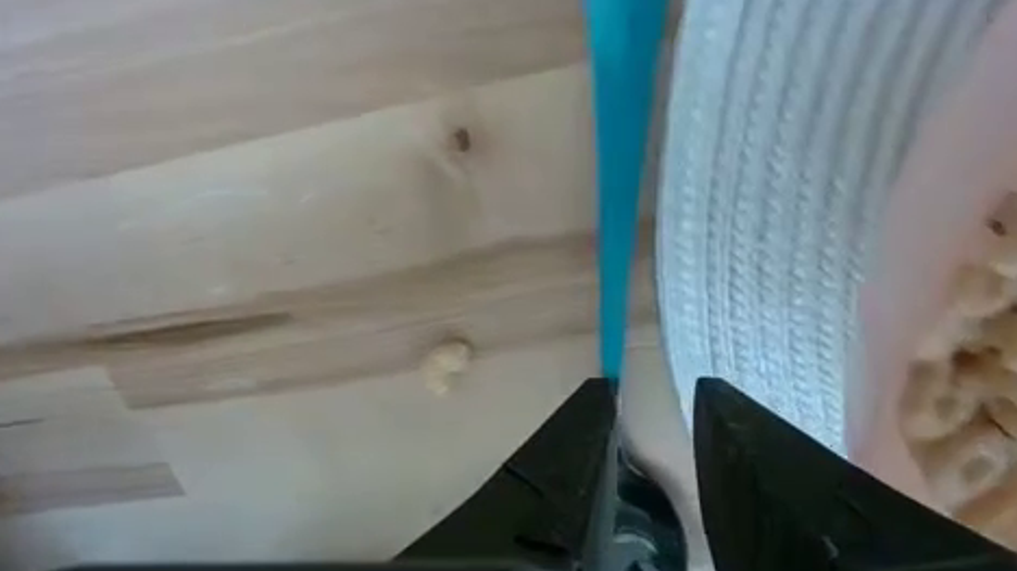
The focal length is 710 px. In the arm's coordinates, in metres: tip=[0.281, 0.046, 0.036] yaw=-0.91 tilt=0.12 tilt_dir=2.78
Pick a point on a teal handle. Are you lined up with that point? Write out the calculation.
Teal handle: pixel (616, 127)
Spot straight below the gripper: (673, 314)
Offset right in the image: about -0.013 m
Offset up in the image: about 0.037 m
Image right, in the arm's axes = (cos(yaw), sin(yaw)) = (cos(-0.91), sin(-0.91)) = (0.614, -0.790)
Image up, in the arm's axes = (-sin(yaw), cos(yaw)) = (0.790, 0.614)
Move = offset right * image right + offset up * image up = -0.013 * (0.614, -0.790) + 0.037 * (0.790, 0.614) = (0.021, 0.033) m
Goal = tip + move = (0.281, 0.046) + (0.021, 0.033) = (0.302, 0.079) m
Length of the move = sqrt(0.021^2 + 0.033^2) = 0.039 m
Lined up (within 0.02 m)? 0.039 >= 0.02, so no
